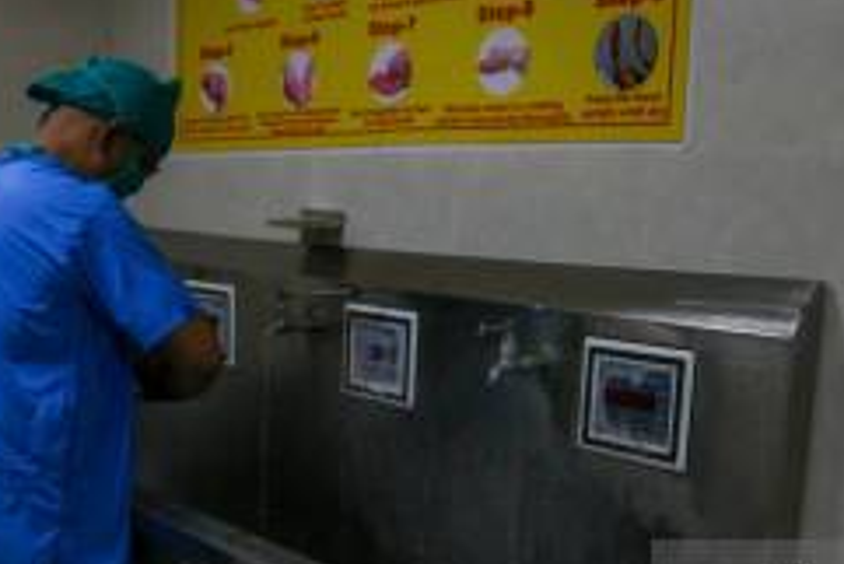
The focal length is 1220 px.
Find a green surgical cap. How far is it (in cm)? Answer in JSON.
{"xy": [117, 99], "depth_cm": 217.4}
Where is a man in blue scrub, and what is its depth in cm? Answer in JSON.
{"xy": [47, 481], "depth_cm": 211.8}
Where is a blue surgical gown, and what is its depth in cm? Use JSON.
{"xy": [33, 390], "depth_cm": 209.6}
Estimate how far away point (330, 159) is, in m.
2.728
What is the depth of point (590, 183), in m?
2.270
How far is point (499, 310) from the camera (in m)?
2.346
